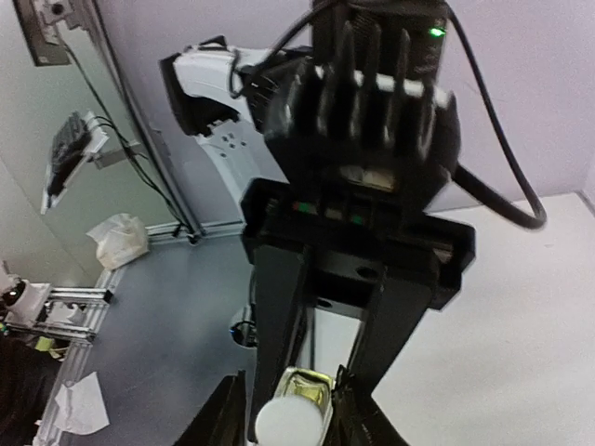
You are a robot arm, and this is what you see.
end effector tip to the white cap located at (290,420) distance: 1.1 in.
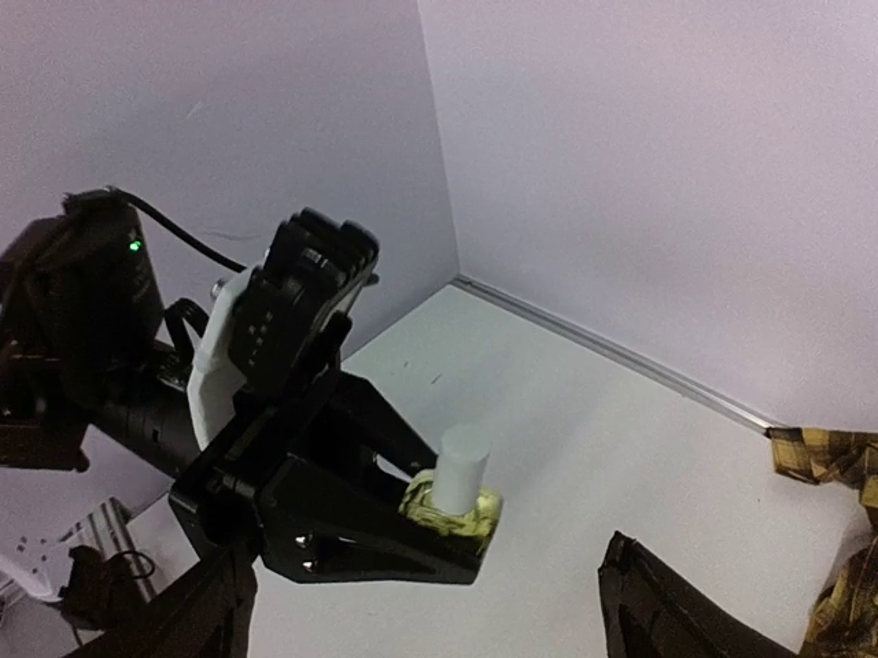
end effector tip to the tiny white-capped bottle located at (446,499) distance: 2.0 in.
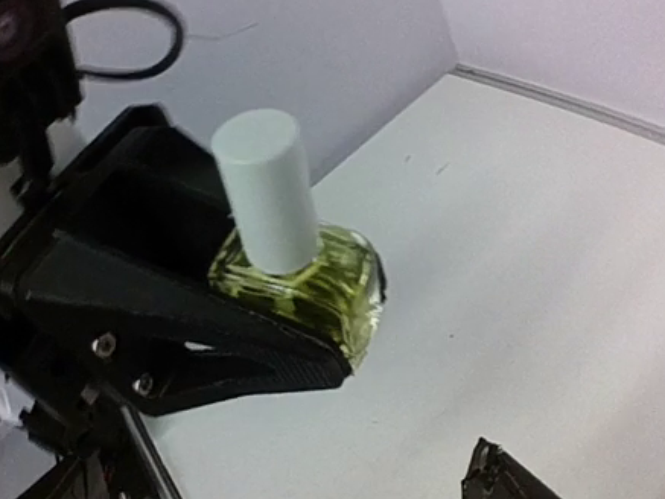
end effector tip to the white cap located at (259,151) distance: 2.5 in.
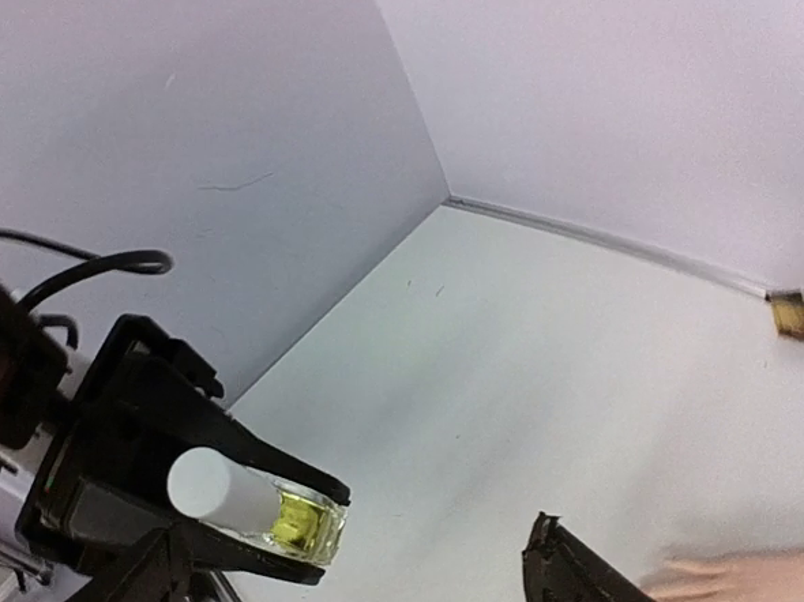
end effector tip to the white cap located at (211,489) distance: 1.4 in.
